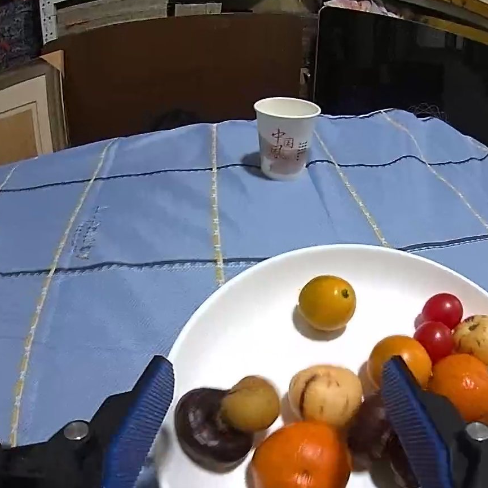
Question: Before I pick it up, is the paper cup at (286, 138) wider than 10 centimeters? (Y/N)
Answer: N.

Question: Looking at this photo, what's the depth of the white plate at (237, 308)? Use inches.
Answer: 8.6 inches.

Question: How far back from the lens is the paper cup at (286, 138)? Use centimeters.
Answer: 35.2 centimeters.

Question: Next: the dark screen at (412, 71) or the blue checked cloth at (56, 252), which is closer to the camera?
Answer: The blue checked cloth.

